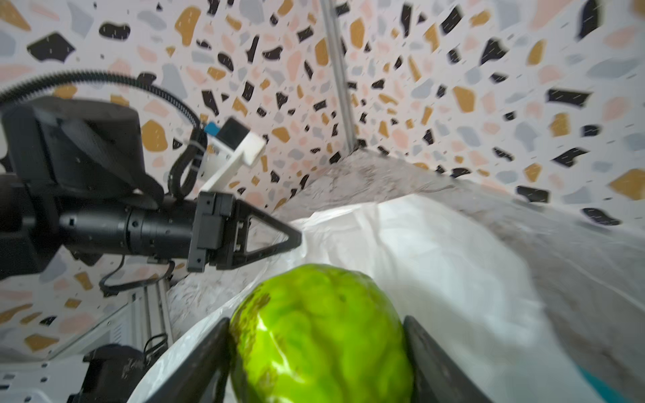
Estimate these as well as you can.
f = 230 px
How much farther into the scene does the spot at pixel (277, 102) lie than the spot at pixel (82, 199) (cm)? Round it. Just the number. 46
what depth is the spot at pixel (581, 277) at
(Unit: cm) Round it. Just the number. 36
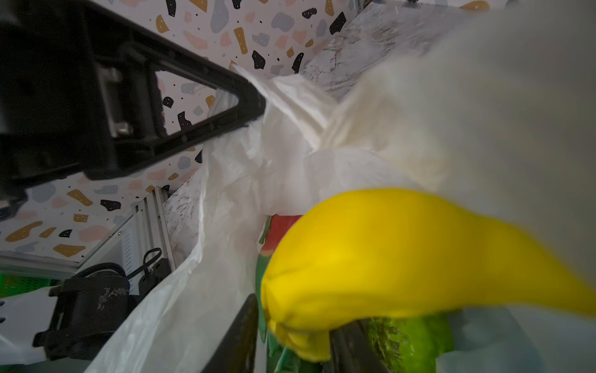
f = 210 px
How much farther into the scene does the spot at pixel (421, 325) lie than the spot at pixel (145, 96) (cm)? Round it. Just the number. 7
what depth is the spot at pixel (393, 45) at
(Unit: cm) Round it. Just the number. 43
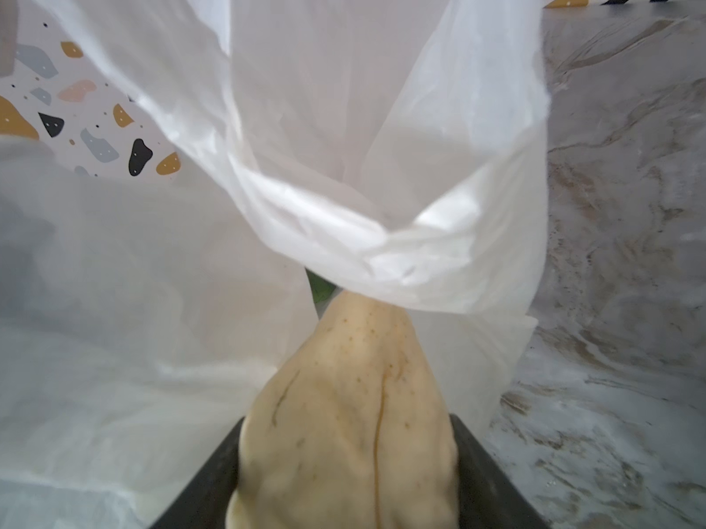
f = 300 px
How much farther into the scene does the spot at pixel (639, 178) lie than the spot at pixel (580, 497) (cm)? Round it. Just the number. 6
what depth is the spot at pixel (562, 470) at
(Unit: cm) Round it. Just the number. 20
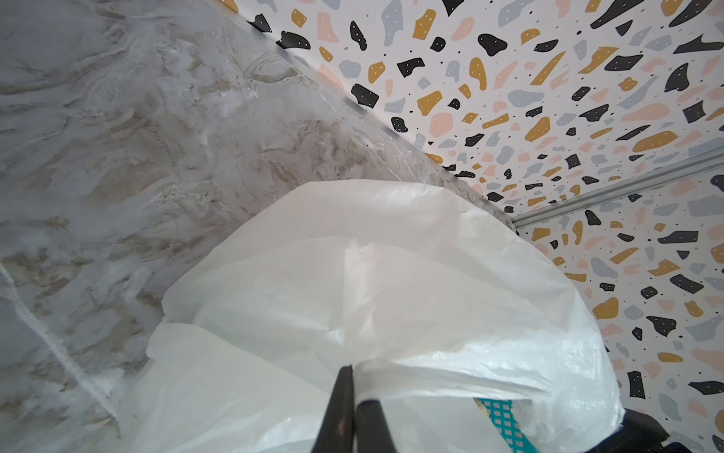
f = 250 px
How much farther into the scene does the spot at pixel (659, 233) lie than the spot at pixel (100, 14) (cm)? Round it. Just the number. 34
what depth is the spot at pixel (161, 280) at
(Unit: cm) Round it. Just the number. 24
